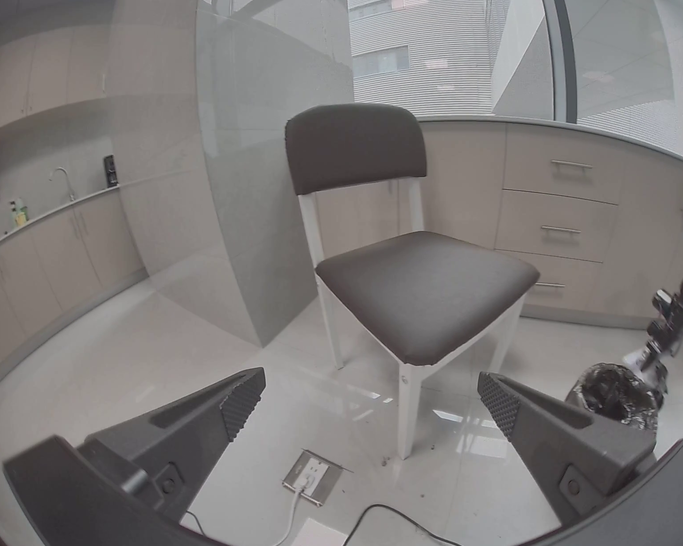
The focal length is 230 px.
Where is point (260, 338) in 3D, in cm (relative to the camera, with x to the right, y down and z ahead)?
(-32.6, 26.2, 88.4)

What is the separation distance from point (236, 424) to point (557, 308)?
1.169m

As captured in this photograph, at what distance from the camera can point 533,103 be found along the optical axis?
2.418ft

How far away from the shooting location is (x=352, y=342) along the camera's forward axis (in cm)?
89.6

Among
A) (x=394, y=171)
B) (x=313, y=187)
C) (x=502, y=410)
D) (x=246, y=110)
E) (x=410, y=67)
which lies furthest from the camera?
(x=410, y=67)

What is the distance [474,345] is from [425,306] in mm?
626

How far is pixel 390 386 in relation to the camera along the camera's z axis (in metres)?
0.695

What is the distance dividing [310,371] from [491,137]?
1.008 metres

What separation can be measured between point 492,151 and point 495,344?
0.708 metres

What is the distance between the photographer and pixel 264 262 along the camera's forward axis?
2.797 feet

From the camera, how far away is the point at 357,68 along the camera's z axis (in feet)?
4.010

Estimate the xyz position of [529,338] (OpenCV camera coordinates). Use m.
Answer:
(0.752, 0.279, 0.725)

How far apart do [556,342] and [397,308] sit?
0.872 meters

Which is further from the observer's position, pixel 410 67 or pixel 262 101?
pixel 410 67

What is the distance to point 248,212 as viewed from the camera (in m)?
0.741

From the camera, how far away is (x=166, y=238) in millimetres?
924

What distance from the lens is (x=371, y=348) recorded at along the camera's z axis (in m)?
0.854

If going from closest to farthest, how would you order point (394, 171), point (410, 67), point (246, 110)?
point (394, 171)
point (246, 110)
point (410, 67)

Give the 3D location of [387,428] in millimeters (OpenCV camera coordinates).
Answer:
(121, 443, 567)

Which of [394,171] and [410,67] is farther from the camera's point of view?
[410,67]

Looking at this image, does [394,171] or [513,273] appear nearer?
[513,273]

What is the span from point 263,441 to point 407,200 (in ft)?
3.058

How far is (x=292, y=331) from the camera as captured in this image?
99.6 cm
